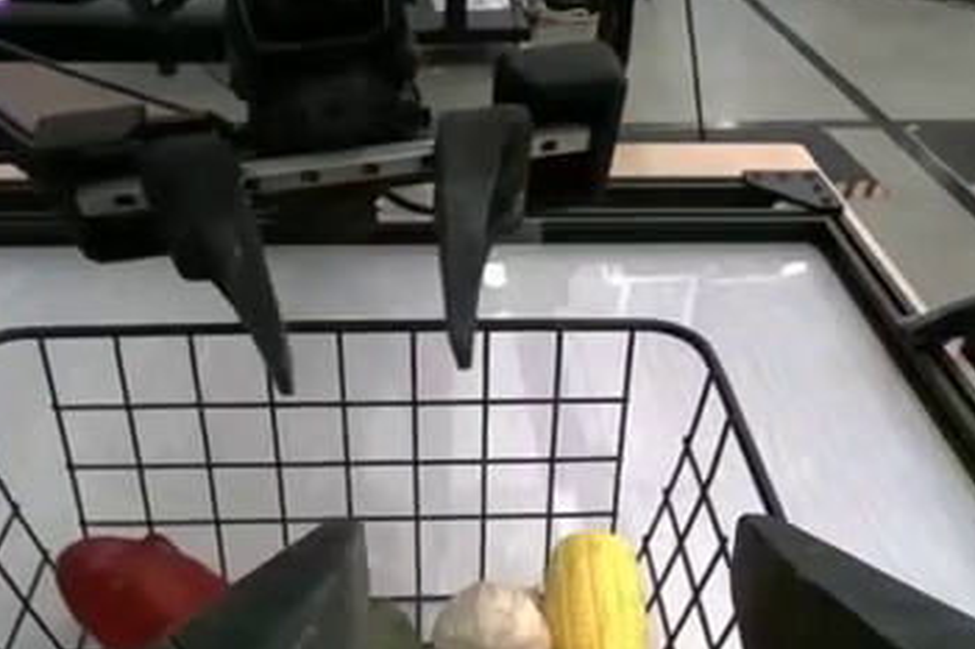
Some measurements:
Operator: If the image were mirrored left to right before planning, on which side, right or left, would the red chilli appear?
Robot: right
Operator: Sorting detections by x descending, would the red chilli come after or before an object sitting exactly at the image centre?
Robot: after
